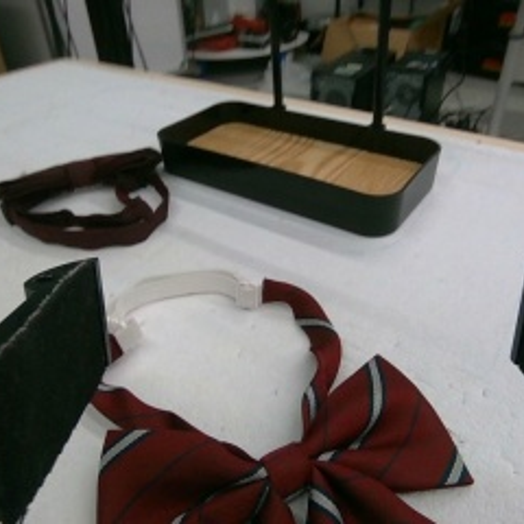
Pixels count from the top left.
1. Want the dark red striped bow closer to the image centre? Push it from which side, left or right?
Right.
2. Which way should the dark red striped bow slide to get farther from the centre of the photo, left or right?
Right.
